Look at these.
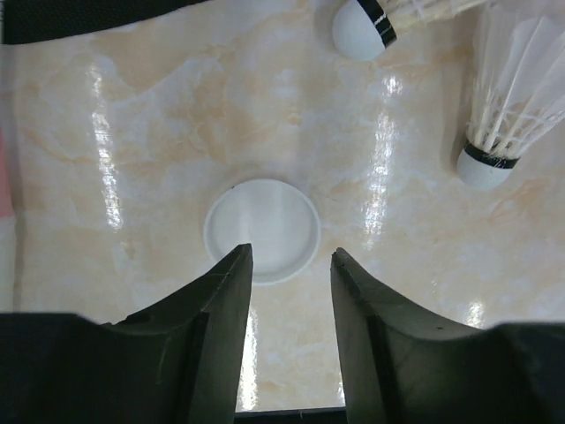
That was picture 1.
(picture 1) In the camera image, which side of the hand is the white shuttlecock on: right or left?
right
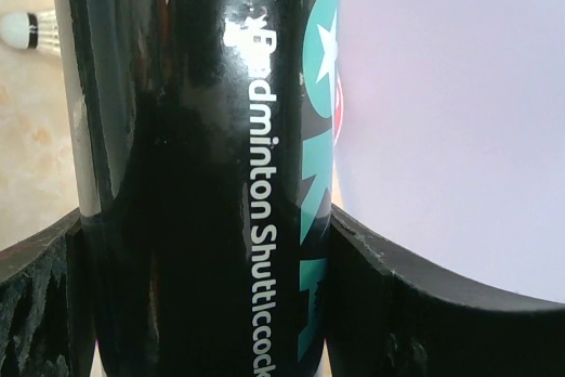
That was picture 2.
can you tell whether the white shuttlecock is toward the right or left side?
left
